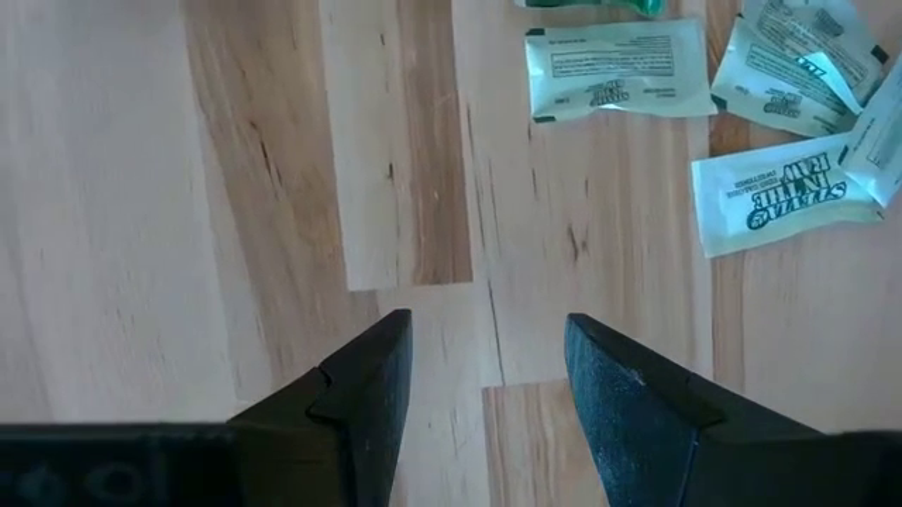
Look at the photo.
<question>Moving forward 10 centimeters along where it's aimed, does the hand stay short of the larger packet @ x=765, y=89? True or false?</question>
<answer>False</answer>
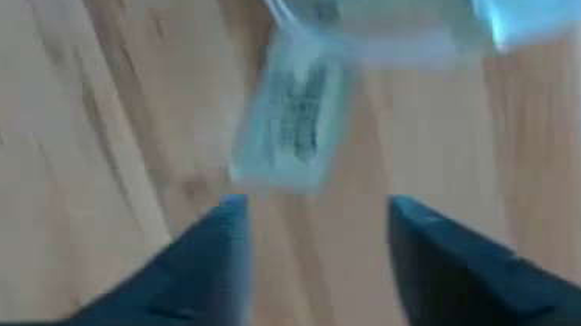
<question>Moving forward 3.5 centimeters along where it's aimed, does the hand stay short of the container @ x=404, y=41? True or false?</question>
<answer>True</answer>
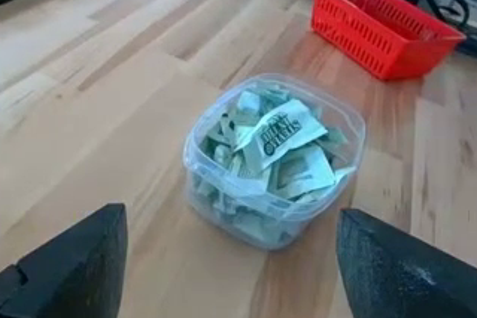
<question>Moving forward 7 centimeters along where it's aimed, does the hand stay short of the container @ x=283, y=217? True or false?</question>
<answer>True</answer>
